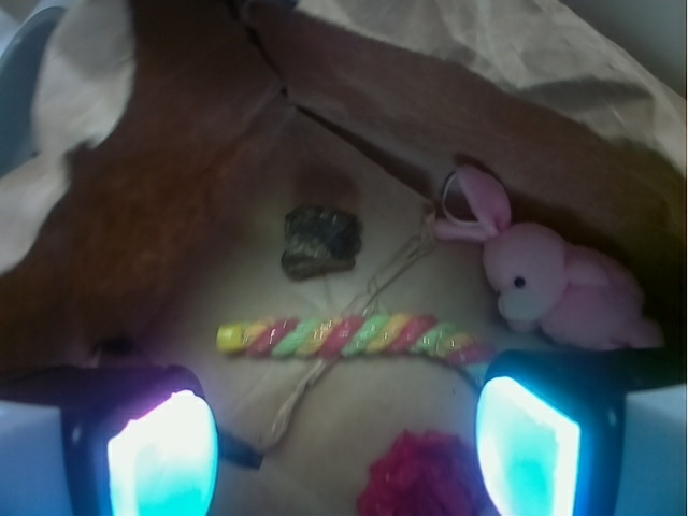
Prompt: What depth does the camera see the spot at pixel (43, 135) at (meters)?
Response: About 0.073 m

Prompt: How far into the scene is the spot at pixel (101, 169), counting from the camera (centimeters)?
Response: About 13.1 cm

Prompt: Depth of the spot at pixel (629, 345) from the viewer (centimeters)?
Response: About 13.8 cm

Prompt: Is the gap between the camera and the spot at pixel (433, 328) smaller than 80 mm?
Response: No

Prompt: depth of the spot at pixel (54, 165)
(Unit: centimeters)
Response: About 7.0 cm

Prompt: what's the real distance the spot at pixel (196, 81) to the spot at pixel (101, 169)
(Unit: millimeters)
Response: About 49 mm

